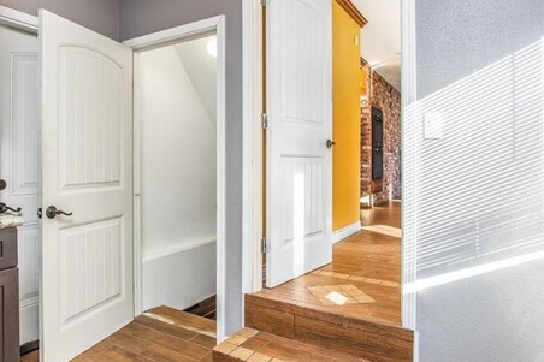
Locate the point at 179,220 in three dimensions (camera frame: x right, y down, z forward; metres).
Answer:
(-0.87, 0.37, 3.46)

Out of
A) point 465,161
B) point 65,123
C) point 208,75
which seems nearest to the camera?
point 465,161

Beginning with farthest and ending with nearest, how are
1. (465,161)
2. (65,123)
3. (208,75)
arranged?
(208,75) → (65,123) → (465,161)

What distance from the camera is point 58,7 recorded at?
236 centimetres

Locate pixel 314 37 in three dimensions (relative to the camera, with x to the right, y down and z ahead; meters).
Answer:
(0.31, -1.05, 2.74)

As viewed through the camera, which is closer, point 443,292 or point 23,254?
point 443,292

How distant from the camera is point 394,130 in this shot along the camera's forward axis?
863cm

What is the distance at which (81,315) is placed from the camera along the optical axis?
7.49 ft

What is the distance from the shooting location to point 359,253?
3433mm

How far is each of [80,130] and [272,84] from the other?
1240mm

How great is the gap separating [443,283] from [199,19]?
6.78 feet

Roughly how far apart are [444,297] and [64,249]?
2039 millimetres

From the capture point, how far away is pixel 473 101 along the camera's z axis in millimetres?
1688

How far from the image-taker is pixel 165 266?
10.4ft

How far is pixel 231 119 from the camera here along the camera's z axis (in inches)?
90.9

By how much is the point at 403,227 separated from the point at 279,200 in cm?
82

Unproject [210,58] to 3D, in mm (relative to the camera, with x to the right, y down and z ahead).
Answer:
(-614, -1207, 3579)

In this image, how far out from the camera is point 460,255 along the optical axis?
1.74 meters

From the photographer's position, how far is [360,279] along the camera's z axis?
2650mm

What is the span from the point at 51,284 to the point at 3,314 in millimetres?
410

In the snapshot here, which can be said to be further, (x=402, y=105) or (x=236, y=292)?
(x=236, y=292)

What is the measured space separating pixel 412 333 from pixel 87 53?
242 cm

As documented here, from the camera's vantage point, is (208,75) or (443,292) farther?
(208,75)
